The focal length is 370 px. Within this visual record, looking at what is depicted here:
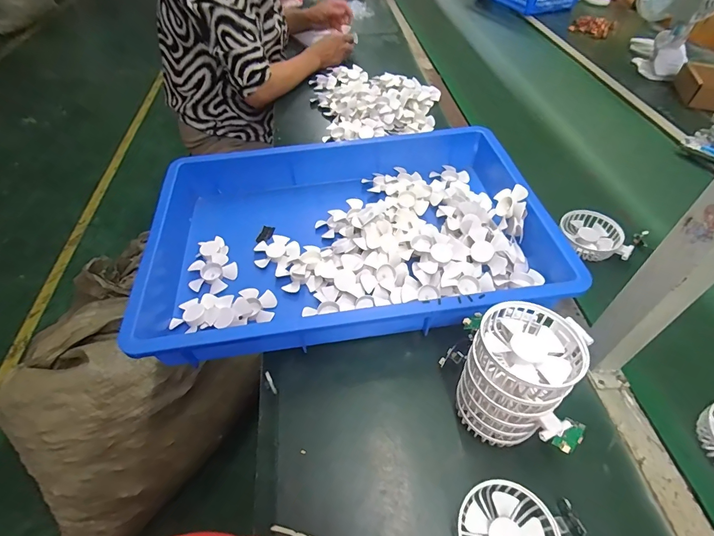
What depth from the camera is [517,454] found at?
0.415 metres

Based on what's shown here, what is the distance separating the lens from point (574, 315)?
51.1 centimetres

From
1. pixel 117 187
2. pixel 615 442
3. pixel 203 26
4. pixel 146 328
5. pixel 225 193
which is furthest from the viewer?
pixel 117 187

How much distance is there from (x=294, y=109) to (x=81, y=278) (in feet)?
2.277

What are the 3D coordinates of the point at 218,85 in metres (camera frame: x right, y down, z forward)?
(-0.330, -0.437, 0.892)

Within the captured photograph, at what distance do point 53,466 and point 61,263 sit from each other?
0.918 m

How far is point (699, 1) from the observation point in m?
0.785

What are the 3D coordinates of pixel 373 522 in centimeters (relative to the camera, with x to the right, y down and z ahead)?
(1.7, 25.5, 37.5)

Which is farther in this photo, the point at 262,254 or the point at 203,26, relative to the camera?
the point at 203,26

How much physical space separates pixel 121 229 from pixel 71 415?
1.047 metres

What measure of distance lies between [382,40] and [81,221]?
4.555ft

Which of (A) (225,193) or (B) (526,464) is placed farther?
(A) (225,193)

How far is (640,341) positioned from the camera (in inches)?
16.10

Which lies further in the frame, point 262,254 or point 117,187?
point 117,187

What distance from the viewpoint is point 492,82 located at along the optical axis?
0.948 meters

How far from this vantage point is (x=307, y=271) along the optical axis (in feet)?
1.787

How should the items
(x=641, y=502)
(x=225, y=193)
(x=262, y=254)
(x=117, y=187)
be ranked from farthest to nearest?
(x=117, y=187)
(x=225, y=193)
(x=262, y=254)
(x=641, y=502)

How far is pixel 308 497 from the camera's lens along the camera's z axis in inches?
15.35

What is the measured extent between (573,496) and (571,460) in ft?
0.113

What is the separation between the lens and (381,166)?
0.684m

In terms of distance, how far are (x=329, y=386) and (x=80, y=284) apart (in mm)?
851

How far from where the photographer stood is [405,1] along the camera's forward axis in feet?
4.262

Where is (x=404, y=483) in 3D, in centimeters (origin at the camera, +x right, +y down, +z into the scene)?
(5.1, 22.8, 39.5)
